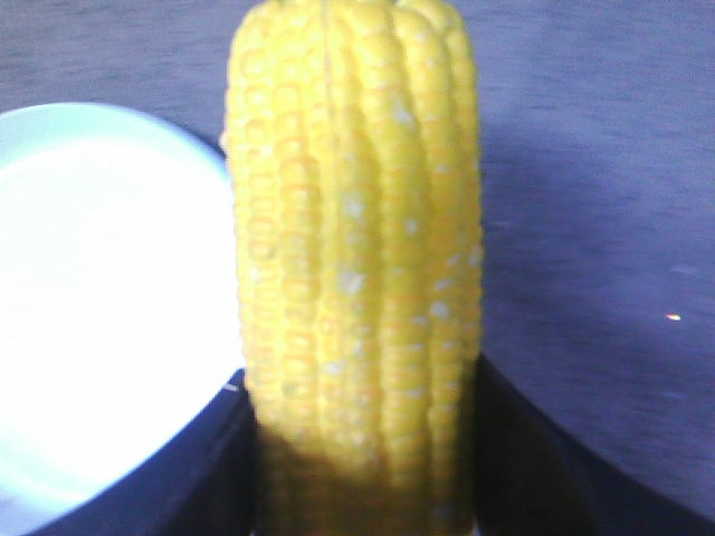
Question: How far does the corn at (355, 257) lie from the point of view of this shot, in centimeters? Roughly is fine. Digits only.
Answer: 8

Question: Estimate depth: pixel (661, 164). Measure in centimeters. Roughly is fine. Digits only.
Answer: 24

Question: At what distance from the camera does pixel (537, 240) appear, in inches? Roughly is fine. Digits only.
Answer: 9

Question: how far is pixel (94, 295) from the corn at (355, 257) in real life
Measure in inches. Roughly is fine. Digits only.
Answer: 8

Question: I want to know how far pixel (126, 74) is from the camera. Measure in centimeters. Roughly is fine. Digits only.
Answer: 26

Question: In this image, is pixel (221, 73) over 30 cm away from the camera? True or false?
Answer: false

